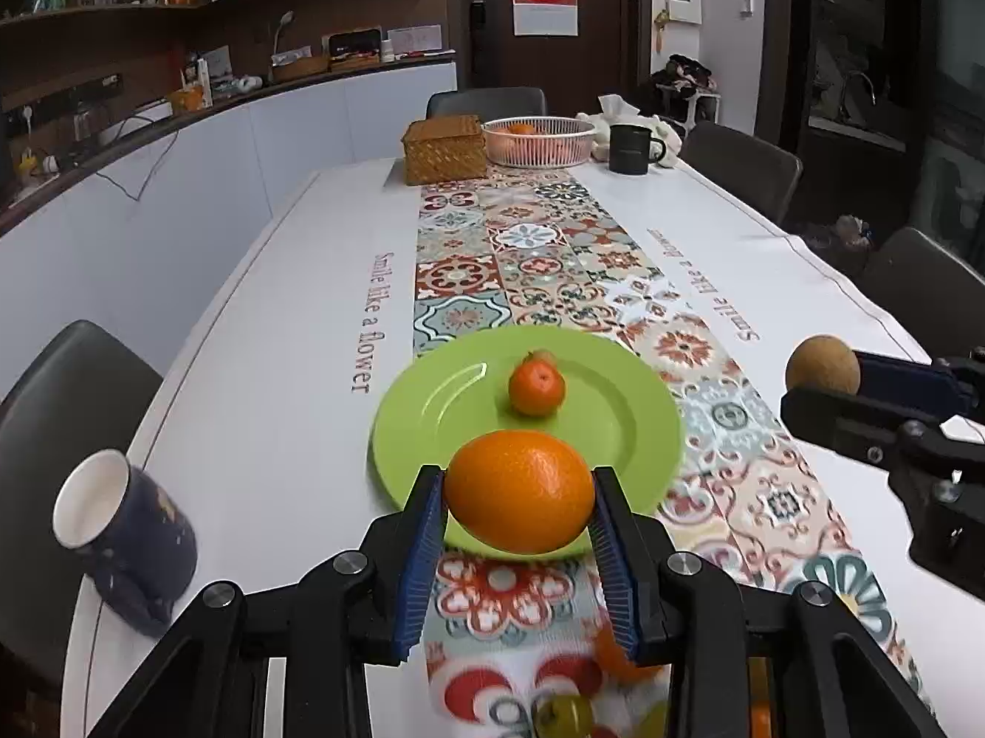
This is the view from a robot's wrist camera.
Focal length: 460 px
- the long white table near (263, 342) or the black mug near (630, 148) in front: long white table
- the small orange near (537, 387) est. width (cm): 4
- the dark door near (605, 9) depth estimate (cm): 178
- distant one of the small orange near (537, 387), the big orange near (520, 490): small orange
- the woven box near (444, 148) depth value (cm): 78
- front-most of the white basket near (549, 141), the green plate near (448, 394): green plate
- the big orange near (520, 490) grasp width (cm): 4
